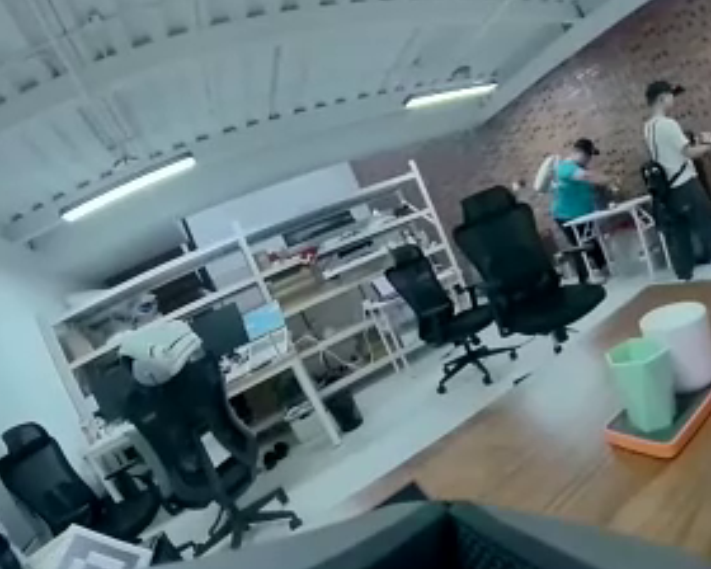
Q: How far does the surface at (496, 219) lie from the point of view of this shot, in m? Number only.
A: 1.96
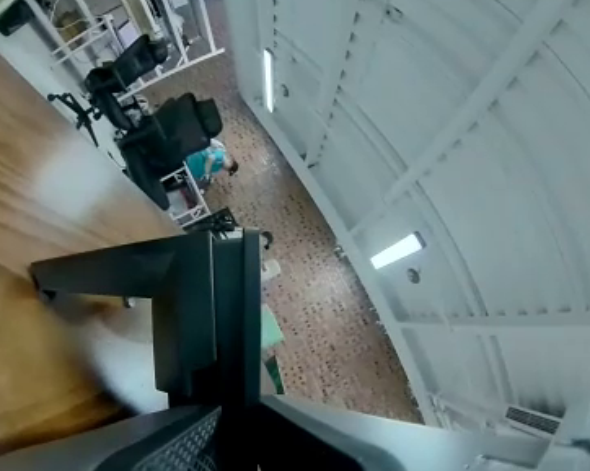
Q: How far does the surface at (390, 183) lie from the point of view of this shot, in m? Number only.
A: 2.94
